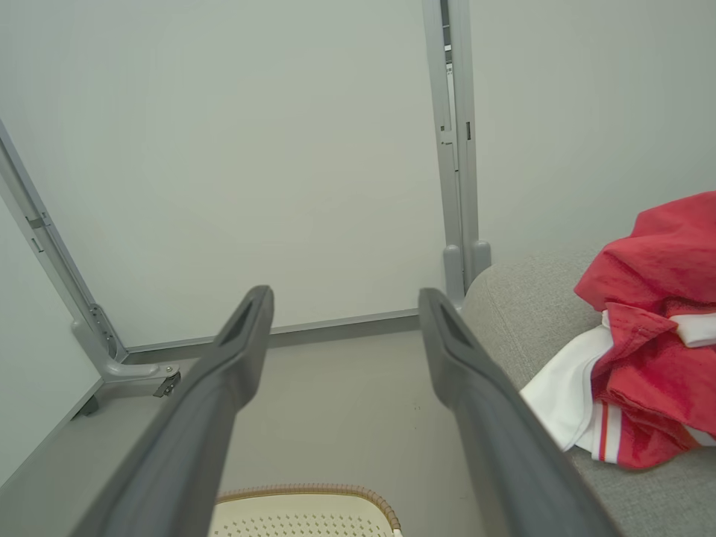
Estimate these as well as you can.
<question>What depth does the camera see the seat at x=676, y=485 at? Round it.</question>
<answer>22 cm</answer>
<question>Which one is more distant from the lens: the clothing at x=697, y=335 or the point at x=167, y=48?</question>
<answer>the point at x=167, y=48</answer>
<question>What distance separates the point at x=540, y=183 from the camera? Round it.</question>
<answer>80 cm</answer>
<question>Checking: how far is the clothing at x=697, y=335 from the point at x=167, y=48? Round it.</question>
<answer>89 cm</answer>
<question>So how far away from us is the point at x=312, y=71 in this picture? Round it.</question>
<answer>72 cm</answer>
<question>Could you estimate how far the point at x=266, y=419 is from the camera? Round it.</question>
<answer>79 cm</answer>
